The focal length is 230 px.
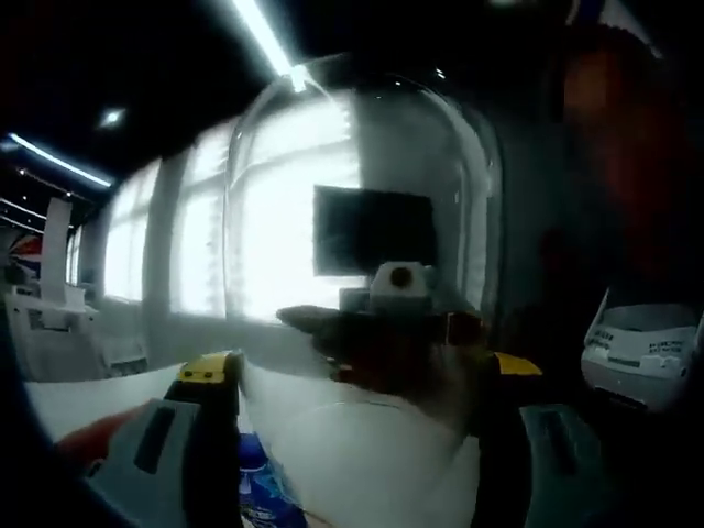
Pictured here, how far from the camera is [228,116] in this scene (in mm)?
1916

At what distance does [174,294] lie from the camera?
164.4 cm

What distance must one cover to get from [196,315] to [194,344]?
27.0cm

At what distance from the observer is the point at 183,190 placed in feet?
6.050

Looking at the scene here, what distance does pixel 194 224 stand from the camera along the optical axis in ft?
5.683

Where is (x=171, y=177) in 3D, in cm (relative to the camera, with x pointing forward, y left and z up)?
(192.6, 214.5, 87.5)

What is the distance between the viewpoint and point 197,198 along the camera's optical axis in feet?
5.854

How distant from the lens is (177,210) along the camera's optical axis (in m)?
1.810

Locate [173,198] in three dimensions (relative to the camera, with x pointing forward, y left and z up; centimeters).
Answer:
(185.6, 196.9, 59.0)

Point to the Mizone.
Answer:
(260,488)

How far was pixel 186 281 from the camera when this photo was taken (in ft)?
5.393

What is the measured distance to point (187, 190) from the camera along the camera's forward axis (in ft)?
6.006
